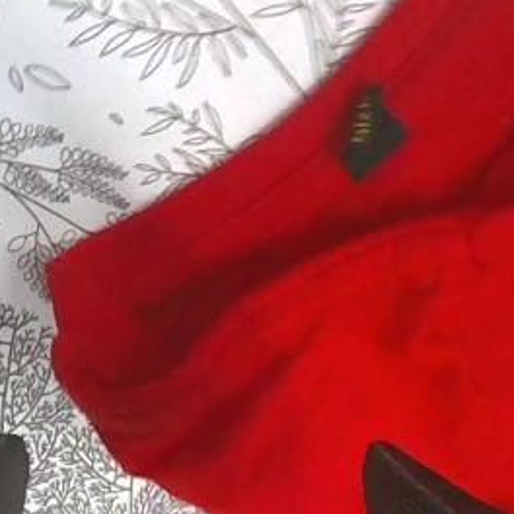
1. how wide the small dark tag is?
1.5 centimeters
